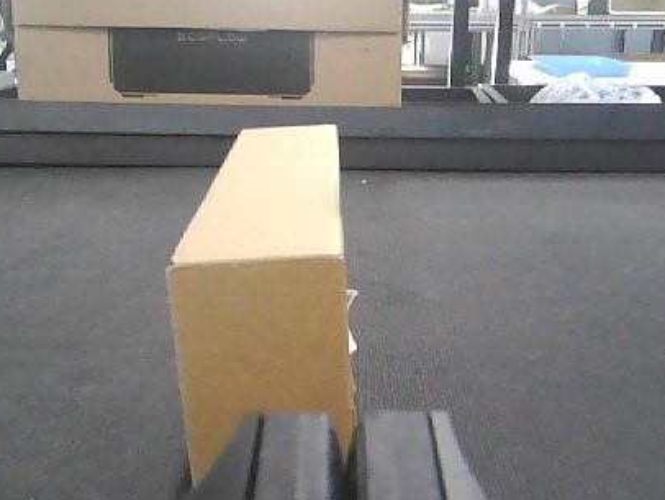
Q: What is the distance between the camera and the package near [264, 320]? Give it in centimetres. Reply in plain English.
A: Its depth is about 28.7 centimeters.
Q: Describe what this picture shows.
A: A plain brown cardboard box stands on a dark surface just in front of the gripper's jaws, with a larger box and some cluttered shelving in the background.
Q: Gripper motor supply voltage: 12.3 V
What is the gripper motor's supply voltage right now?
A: 12.3 V
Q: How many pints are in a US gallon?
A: There are 8 pints in a US gallon.
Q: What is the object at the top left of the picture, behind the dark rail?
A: It is a large cardboard box with a dark printed picture on its side.
